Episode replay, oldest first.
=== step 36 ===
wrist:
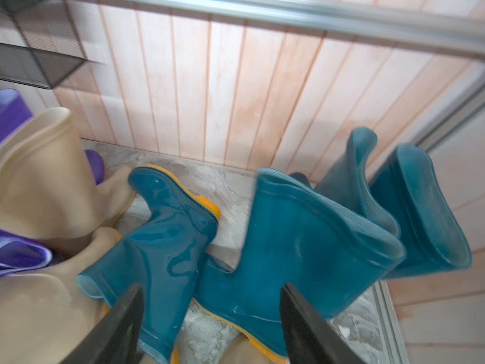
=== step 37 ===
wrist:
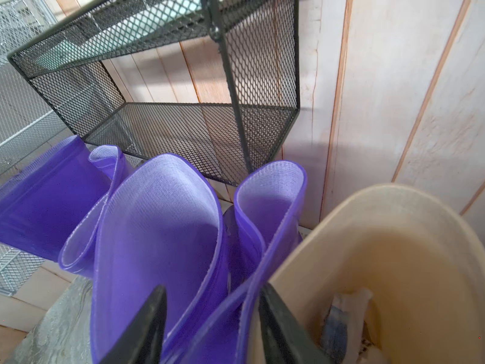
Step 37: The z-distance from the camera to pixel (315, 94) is 269 millimetres.
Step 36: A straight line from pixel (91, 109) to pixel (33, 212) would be 381 millimetres long.
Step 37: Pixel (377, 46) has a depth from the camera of 216 millimetres.
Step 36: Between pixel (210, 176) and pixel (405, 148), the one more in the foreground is pixel (405, 148).
